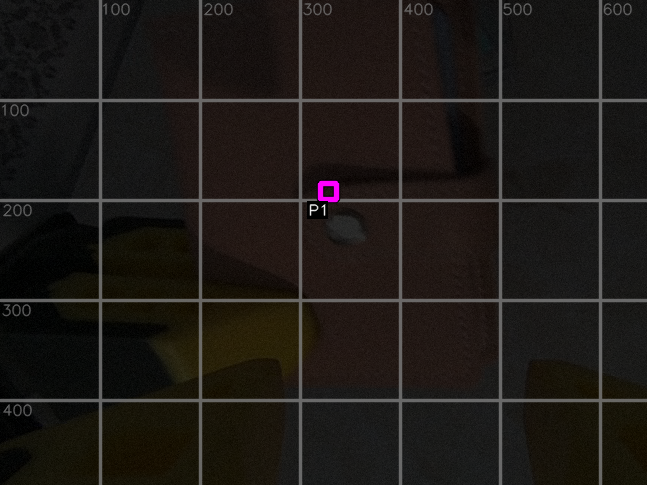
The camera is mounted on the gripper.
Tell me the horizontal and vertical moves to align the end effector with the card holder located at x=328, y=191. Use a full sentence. The sideways and vertical offset from the gripper's axis to the card holder located at x=328, y=191 is 1.7 cm left and 1.0 cm up.
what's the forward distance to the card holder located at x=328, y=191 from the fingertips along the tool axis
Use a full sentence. To be level with the card holder located at x=328, y=191, the gripper must still advance 4.8 cm.
